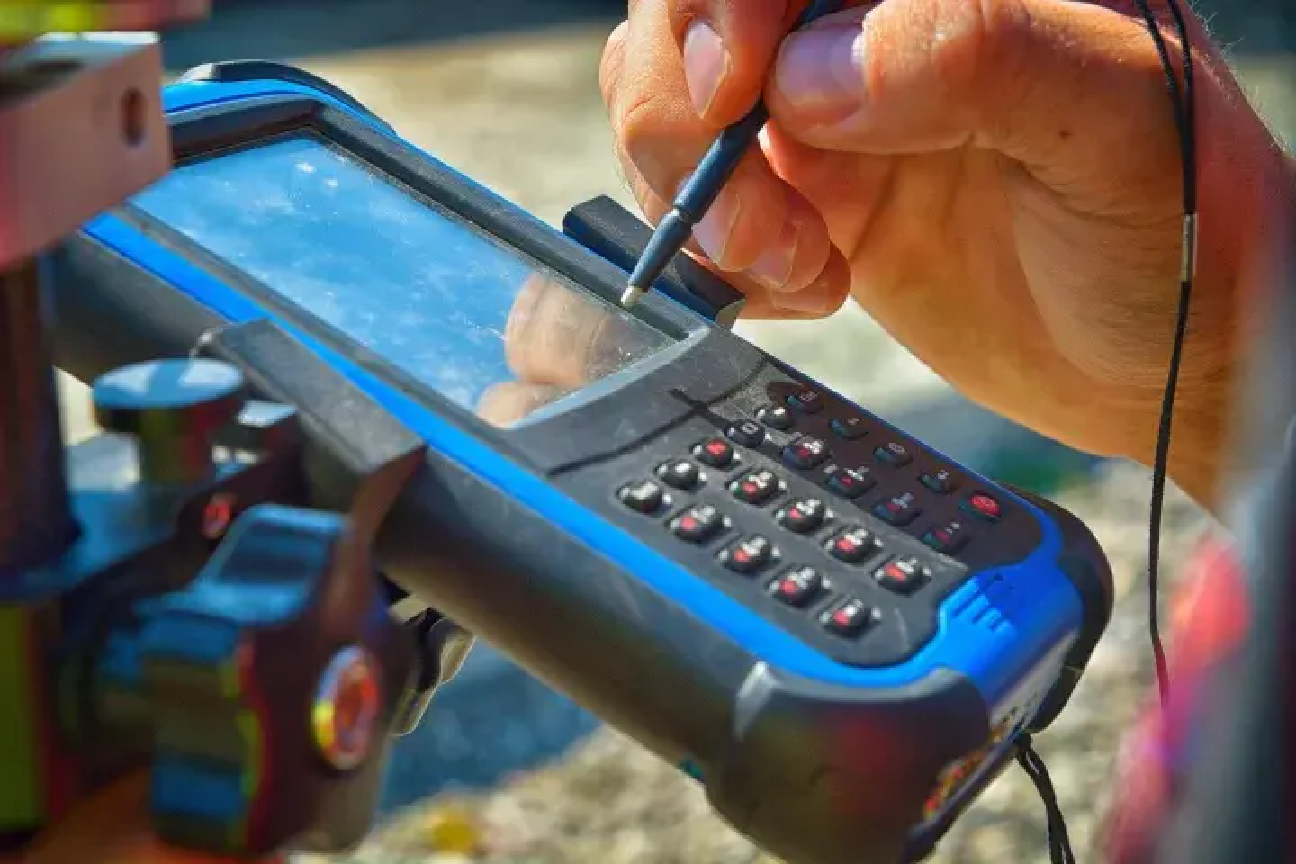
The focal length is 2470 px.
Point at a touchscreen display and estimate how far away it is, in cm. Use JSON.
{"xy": [402, 274], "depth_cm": 39.0}
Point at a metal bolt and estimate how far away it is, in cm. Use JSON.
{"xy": [346, 708], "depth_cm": 28.2}
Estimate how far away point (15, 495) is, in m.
0.278
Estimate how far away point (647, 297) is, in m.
0.406
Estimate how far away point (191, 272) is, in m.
0.355
